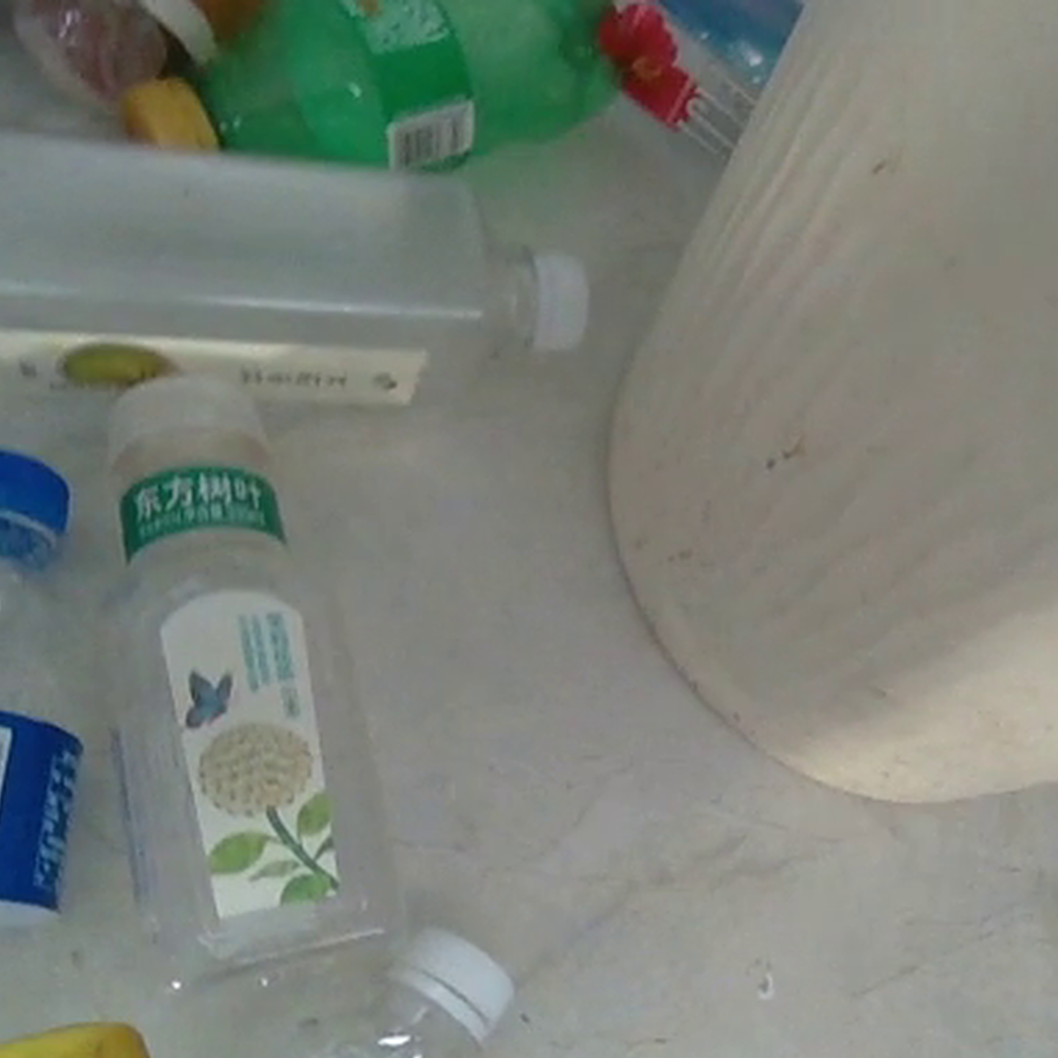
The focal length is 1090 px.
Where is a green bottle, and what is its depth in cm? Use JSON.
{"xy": [417, 84], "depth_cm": 32.6}
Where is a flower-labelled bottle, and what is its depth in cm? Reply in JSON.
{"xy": [245, 756], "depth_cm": 24.6}
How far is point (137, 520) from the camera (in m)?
0.277
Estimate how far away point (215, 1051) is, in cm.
28.1
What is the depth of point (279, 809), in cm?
24.5
